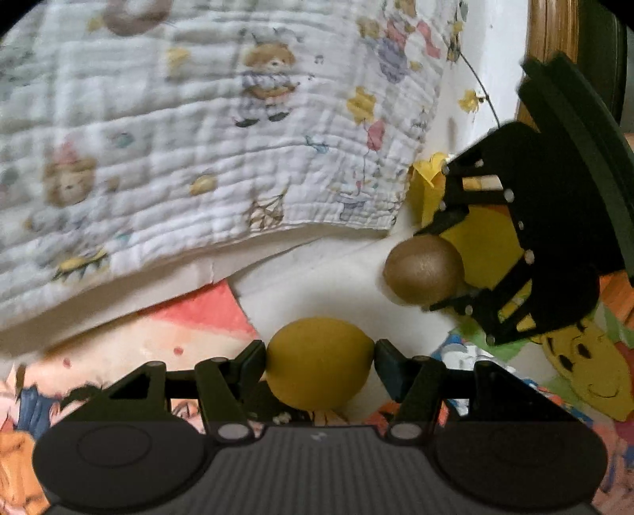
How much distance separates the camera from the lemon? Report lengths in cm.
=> 13.9 cm
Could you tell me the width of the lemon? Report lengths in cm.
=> 5.5 cm
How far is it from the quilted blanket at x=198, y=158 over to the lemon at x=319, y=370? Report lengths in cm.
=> 13.1 cm
